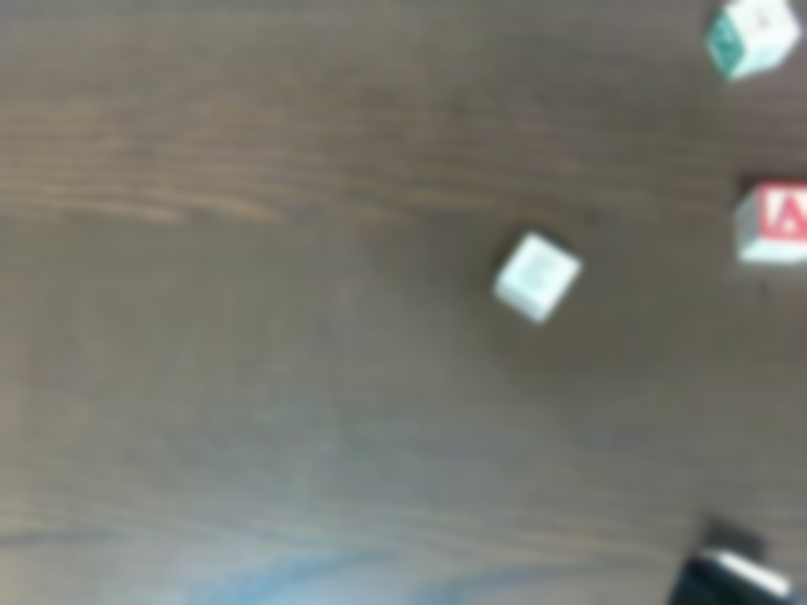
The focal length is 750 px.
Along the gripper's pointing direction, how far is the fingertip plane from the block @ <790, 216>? 280 mm.
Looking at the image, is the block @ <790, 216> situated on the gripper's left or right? Right.
